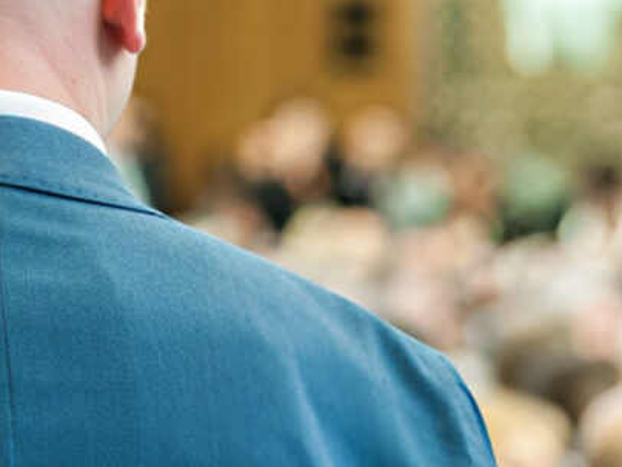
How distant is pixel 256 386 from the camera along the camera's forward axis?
1165 millimetres

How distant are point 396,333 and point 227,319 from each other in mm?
130

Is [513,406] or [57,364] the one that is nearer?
[57,364]

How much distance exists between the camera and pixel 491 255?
31.0 feet

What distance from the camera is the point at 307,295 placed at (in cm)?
122

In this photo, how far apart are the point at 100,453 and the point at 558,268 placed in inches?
287

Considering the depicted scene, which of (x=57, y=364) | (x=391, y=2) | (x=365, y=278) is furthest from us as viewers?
(x=391, y=2)

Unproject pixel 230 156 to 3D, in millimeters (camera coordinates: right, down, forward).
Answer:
(-749, -718, 15972)

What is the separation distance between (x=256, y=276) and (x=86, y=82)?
22 centimetres

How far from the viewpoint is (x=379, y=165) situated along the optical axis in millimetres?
12258

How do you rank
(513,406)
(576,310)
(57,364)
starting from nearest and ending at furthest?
(57,364) → (513,406) → (576,310)

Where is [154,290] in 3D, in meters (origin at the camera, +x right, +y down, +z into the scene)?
(-0.11, 0.04, 1.17)

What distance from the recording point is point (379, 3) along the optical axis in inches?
682

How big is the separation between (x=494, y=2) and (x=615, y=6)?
1.24 meters

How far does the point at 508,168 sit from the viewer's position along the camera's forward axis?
1699 cm

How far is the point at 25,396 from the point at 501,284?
24.2 ft

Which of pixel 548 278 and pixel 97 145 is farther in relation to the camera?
pixel 548 278

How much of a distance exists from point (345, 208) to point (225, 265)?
30.1 ft

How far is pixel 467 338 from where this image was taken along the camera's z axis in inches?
276

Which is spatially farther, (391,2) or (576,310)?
(391,2)

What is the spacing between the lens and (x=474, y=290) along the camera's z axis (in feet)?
27.1

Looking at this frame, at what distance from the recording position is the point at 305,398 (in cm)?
118

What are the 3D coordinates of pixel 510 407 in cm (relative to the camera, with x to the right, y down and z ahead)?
(48, 42, 409)
